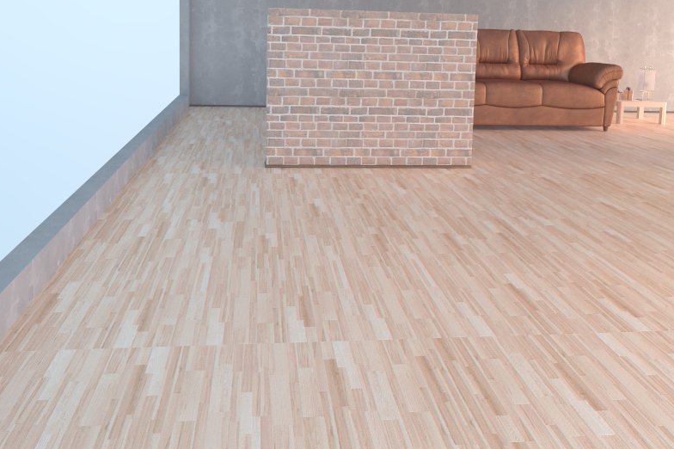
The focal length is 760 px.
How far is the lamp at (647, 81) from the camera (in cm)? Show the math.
Edges: (645, 67), (643, 99)
True span ≈ 35.2 cm
Span in pixels = √((645 − 643)² + (99 − 67)²) = 32 px
Depth = focal length × true span / span in pixels = 760 × 35.2 / 32 = 836.0 cm
